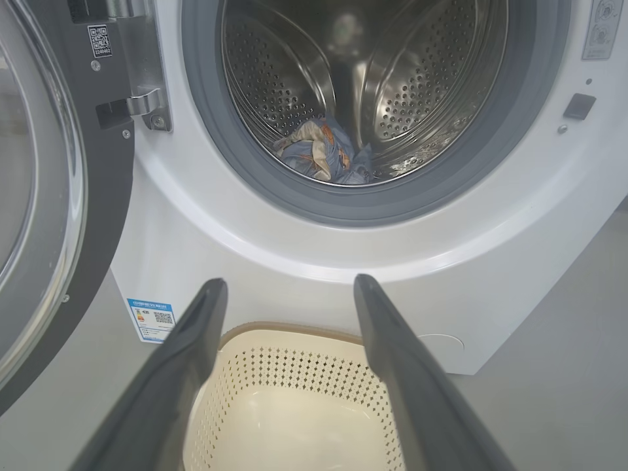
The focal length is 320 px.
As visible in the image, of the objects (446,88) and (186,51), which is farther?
(446,88)

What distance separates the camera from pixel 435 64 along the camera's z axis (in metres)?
0.593

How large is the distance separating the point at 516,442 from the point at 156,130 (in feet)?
2.203

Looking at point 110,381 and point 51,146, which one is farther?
point 110,381

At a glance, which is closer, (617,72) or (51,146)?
(51,146)

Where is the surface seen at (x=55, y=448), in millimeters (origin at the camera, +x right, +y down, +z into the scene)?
(-358, 297, 415)

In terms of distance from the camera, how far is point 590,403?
576 millimetres

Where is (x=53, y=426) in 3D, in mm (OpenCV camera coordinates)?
(-376, 279, 436)

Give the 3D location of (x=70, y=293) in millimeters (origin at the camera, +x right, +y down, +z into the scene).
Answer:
(-202, 49, 255)

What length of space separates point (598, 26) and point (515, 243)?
0.220 m

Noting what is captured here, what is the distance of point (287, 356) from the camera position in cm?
48.6

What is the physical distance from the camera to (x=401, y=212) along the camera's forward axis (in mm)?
373

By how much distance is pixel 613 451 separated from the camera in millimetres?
512

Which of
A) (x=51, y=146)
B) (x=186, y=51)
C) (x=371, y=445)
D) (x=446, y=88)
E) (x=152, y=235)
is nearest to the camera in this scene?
(x=51, y=146)

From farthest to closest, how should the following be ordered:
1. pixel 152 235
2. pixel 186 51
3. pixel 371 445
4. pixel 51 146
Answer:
pixel 371 445
pixel 152 235
pixel 186 51
pixel 51 146

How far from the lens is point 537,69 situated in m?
0.274

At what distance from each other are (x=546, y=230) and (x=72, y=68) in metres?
0.465

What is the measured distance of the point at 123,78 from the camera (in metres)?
0.239

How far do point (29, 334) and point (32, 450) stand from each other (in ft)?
1.098

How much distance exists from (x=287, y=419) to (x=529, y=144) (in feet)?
1.601

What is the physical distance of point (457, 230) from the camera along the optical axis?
388 millimetres

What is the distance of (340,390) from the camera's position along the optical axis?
51.4cm

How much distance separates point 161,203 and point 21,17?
0.207 meters
